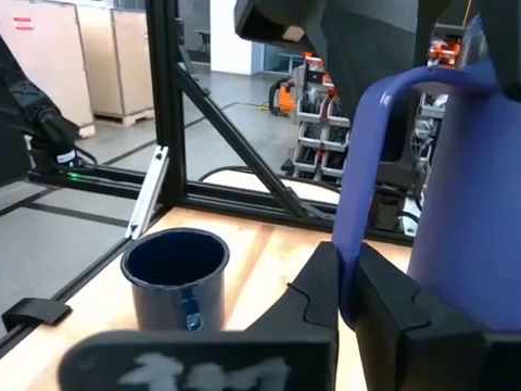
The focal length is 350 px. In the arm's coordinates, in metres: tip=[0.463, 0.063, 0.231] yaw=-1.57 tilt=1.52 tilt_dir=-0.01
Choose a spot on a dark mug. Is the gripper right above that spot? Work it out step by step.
Dark mug: at (175, 260)
Where the gripper would land: (342, 256)
Gap right in the image ≈ -0.140 m
Gap up in the image ≈ 0.230 m
Image right, in the arm's axes = (cos(yaw), sin(yaw)) = (cos(-1.57), sin(-1.57)) = (0.001, -1.000)
Image up, in the arm's axes = (-sin(yaw), cos(yaw)) = (1.000, 0.001)
Move = gap right × image right + gap up × image up = -0.140 × (0.001, -1.000) + 0.230 × (1.000, 0.001) = (0.230, 0.140) m
New position = tip + move = (0.463, 0.063) + (0.230, 0.140) = (0.693, 0.203) m
Distance to move = √(0.230² + 0.140²) = 0.269 m
Lined up (within 0.02 m)? 0.269 ≥ 0.02, so no
